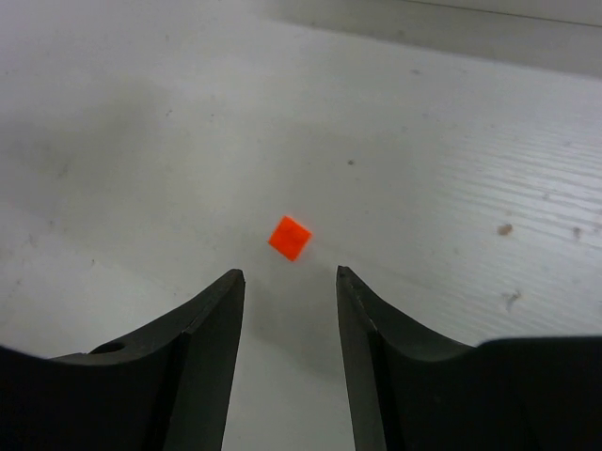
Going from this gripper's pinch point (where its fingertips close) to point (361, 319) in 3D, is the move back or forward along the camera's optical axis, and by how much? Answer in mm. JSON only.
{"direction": "back", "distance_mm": 58}

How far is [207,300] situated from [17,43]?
0.892 ft

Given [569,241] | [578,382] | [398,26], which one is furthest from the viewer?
[398,26]

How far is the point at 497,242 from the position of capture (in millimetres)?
149

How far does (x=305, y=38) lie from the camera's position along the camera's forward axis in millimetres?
183

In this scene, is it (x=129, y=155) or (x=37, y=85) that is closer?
(x=129, y=155)

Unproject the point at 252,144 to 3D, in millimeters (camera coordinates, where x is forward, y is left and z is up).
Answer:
(189, 26, 43)

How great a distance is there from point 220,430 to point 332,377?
7.1 centimetres

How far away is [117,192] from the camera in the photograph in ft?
0.713

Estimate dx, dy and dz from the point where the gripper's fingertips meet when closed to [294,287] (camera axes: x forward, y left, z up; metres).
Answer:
(0.027, -0.001, -0.009)

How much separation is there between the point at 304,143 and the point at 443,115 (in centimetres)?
6.4

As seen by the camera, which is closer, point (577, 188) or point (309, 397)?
point (577, 188)

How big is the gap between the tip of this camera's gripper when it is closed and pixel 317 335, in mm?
39

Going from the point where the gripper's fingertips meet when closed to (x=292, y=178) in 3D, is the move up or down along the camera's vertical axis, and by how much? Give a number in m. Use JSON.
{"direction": "up", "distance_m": 0.043}

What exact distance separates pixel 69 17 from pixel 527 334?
0.316 metres

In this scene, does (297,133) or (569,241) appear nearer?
(569,241)

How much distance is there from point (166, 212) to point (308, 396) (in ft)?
0.395

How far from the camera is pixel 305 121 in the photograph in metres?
0.180

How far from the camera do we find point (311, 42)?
0.182 metres

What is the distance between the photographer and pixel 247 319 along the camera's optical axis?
0.183 meters

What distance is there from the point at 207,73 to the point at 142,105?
46 mm

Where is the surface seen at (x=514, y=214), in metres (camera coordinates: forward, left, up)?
(0.147, -0.084, 0.005)

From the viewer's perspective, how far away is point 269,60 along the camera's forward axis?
0.189 m

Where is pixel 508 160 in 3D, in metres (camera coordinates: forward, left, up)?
(0.149, -0.083, 0.028)

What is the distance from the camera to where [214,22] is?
202mm

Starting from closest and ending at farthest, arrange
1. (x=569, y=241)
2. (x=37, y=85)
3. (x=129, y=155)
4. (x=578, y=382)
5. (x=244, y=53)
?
(x=578, y=382)
(x=569, y=241)
(x=244, y=53)
(x=129, y=155)
(x=37, y=85)

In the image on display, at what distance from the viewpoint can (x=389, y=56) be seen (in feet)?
0.552
